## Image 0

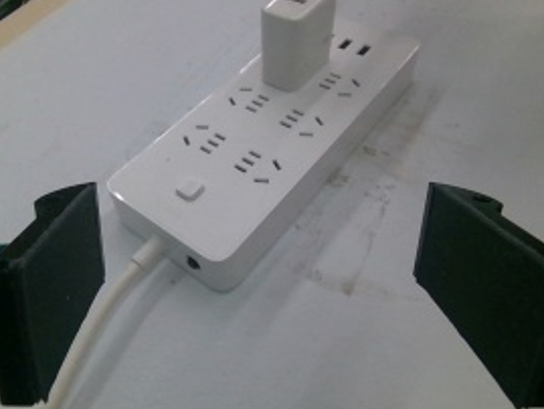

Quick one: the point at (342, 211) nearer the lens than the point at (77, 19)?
yes
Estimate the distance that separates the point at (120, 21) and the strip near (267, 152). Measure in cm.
The estimated distance from the strip near (267, 152) to the point at (120, 21) is 25.0 cm.
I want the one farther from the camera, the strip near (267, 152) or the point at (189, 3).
Of the strip near (267, 152) and the point at (189, 3), the one sitting further away is the point at (189, 3).
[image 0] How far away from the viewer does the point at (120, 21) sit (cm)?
The point at (120, 21) lies at roughly 39.4 cm from the camera.
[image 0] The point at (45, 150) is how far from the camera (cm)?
The depth of the point at (45, 150) is 29.0 cm.
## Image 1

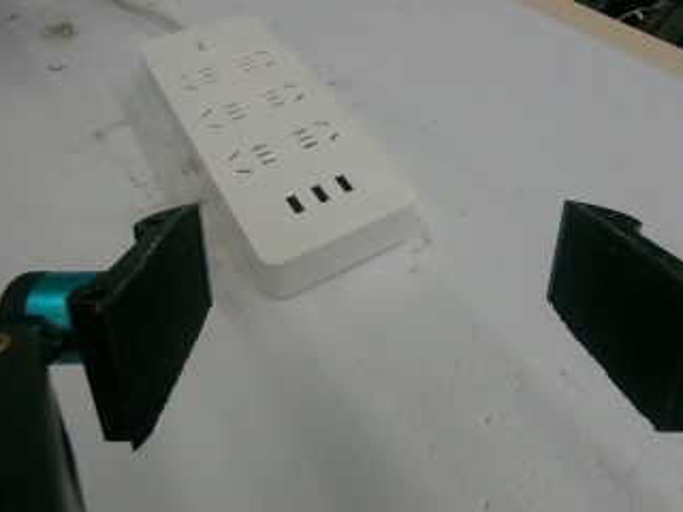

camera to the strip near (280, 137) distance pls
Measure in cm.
Measured from the camera, the strip near (280, 137) is 25.4 cm away.
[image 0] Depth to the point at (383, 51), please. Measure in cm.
The picture puts the point at (383, 51) at a depth of 29.8 cm.
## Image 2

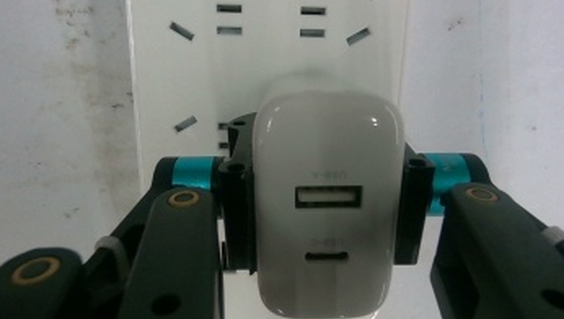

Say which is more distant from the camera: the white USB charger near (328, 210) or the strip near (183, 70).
Between the white USB charger near (328, 210) and the strip near (183, 70), the one lying at greater depth is the strip.
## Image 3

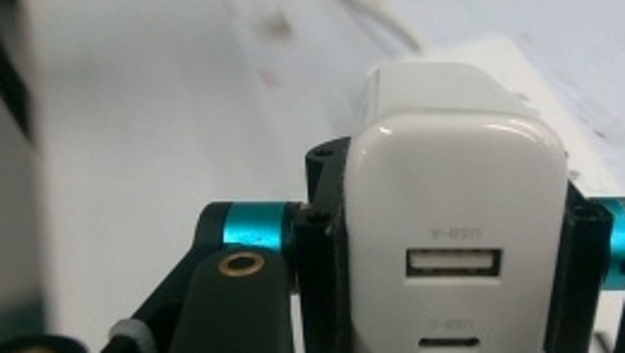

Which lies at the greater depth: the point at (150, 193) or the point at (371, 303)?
Between the point at (150, 193) and the point at (371, 303), the more distant from the lens is the point at (150, 193).
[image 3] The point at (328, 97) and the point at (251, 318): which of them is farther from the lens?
Of the point at (328, 97) and the point at (251, 318), the camera is farther from the point at (328, 97).
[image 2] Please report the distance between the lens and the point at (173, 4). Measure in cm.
The point at (173, 4) is at a depth of 10.1 cm.
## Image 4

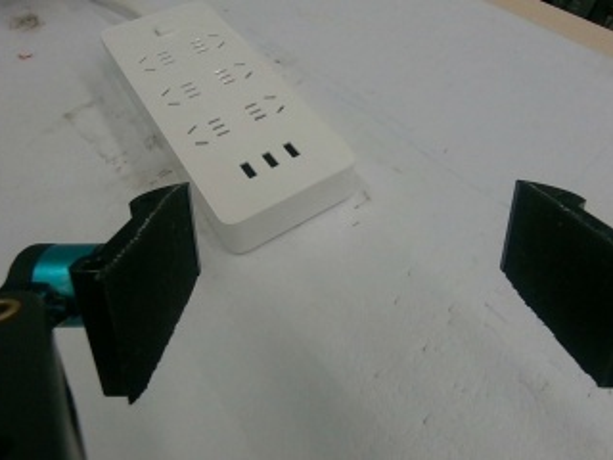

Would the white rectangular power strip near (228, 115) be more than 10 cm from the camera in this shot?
yes
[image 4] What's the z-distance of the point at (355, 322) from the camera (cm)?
From the look of it, the point at (355, 322) is 20.8 cm from the camera.
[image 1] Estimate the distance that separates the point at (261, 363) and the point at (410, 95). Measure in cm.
The estimated distance from the point at (410, 95) to the point at (261, 363) is 21.7 cm.
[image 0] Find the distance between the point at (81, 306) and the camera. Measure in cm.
The point at (81, 306) lies at roughly 8.9 cm from the camera.
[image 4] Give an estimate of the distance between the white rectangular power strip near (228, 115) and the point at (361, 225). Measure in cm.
Between the white rectangular power strip near (228, 115) and the point at (361, 225), the distance is 10.4 cm.
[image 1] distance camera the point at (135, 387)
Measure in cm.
The distance between the lens and the point at (135, 387) is 7.7 cm.
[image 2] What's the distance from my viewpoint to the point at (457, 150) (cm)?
In camera coordinates, the point at (457, 150) has a depth of 14.4 cm.
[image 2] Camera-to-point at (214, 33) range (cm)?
In camera coordinates, the point at (214, 33) has a depth of 10.3 cm.
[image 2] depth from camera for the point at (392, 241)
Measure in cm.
The point at (392, 241) appears at a camera distance of 8.6 cm.
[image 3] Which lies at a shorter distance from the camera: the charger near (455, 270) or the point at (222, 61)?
Weighing the charger near (455, 270) against the point at (222, 61) for camera distance, the nearer is the charger near (455, 270).
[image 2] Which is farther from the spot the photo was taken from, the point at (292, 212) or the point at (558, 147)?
Measured from the camera, the farther of the point at (292, 212) and the point at (558, 147) is the point at (558, 147).
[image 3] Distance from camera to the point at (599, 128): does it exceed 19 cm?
yes
